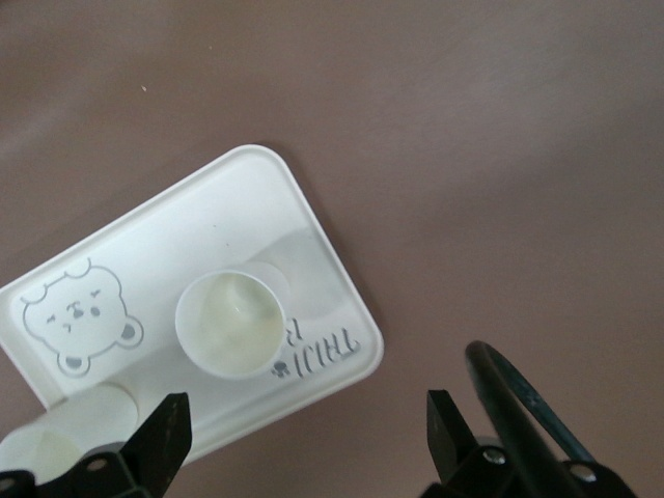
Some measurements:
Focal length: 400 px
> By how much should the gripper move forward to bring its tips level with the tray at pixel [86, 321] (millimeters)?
About 203 millimetres.
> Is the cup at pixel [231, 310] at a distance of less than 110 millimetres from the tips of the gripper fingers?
No.
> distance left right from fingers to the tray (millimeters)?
Left: 215 millimetres.
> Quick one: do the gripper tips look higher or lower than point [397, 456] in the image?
Higher.
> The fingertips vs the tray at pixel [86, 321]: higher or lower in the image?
Lower.
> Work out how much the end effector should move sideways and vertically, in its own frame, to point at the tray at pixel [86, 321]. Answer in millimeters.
Left: 215 millimetres / down: 28 millimetres.
